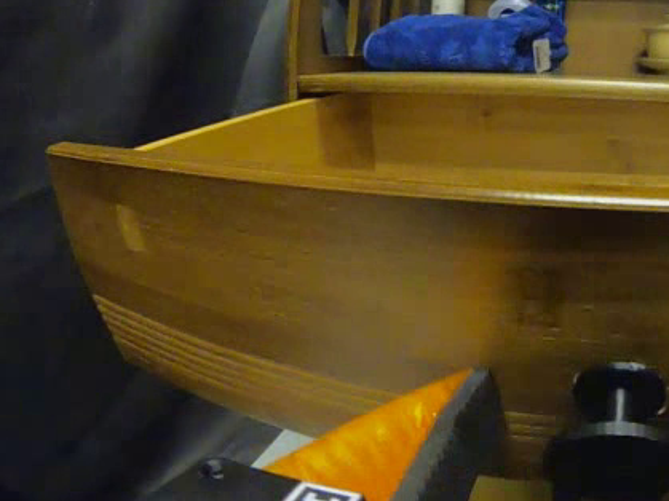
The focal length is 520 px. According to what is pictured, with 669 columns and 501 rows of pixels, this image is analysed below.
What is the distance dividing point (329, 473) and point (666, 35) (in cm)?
67.1

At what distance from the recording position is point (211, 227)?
19.1 centimetres

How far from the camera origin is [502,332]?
147 millimetres

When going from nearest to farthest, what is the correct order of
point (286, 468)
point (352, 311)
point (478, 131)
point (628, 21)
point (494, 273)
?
point (286, 468) < point (494, 273) < point (352, 311) < point (478, 131) < point (628, 21)

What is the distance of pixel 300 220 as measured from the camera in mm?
166

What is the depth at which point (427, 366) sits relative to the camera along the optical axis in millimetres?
167

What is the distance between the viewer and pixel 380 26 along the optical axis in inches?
22.85

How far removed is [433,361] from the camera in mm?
165

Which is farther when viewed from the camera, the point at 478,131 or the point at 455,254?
the point at 478,131

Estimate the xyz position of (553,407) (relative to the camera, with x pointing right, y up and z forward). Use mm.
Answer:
(64, -60, 152)

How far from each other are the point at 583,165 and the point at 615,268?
327 mm

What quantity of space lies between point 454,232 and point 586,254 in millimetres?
36

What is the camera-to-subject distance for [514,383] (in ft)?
0.51

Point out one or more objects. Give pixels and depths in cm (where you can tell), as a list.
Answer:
- folded blue towel [467,42]: 45.3 cm
- drawer [607,275]: 12.2 cm
- tabletop [607,88]: 33.3 cm
- knob [617,436]

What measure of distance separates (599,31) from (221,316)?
69.8 centimetres

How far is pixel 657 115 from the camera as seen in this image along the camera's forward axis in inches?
13.77

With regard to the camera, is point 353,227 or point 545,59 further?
point 545,59

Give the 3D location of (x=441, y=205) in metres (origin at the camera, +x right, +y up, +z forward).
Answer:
(0.029, 0.014, 0.138)
